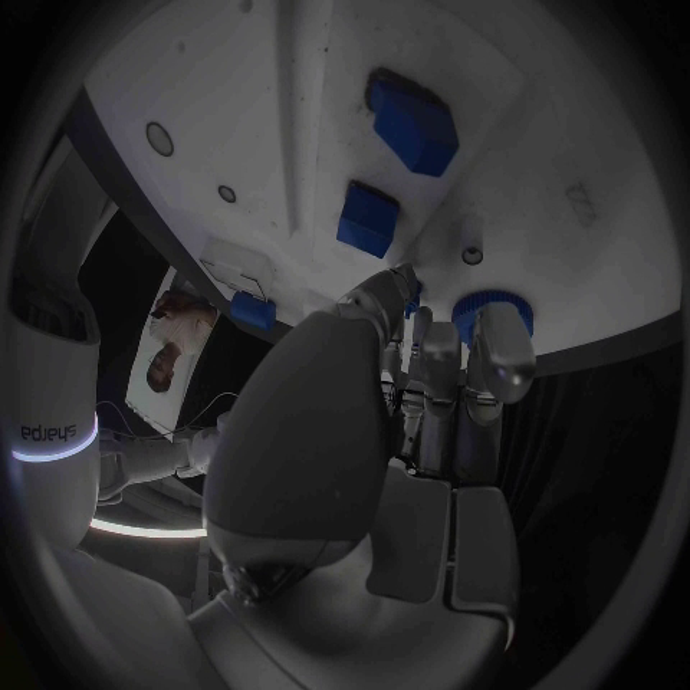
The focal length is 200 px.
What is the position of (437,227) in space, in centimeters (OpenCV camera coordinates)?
(4.4, -4.7, 8.3)

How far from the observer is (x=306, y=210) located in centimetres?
10.0

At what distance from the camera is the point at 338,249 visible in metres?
0.11

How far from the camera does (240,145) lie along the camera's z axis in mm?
61

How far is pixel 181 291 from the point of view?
1.01m

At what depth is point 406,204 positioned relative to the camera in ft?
0.23

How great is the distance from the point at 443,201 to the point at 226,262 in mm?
171

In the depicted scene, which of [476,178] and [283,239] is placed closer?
[476,178]

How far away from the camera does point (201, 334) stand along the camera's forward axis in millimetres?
1144

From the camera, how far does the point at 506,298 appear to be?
0.311 ft

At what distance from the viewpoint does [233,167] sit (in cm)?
7.1

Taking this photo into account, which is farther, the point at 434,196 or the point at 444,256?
the point at 444,256

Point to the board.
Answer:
(288, 88)

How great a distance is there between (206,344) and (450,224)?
176.5cm

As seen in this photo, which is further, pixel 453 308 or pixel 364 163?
pixel 453 308

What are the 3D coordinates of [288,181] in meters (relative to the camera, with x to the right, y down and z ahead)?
(-0.029, -0.064, 0.079)

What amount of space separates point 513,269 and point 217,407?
1690mm
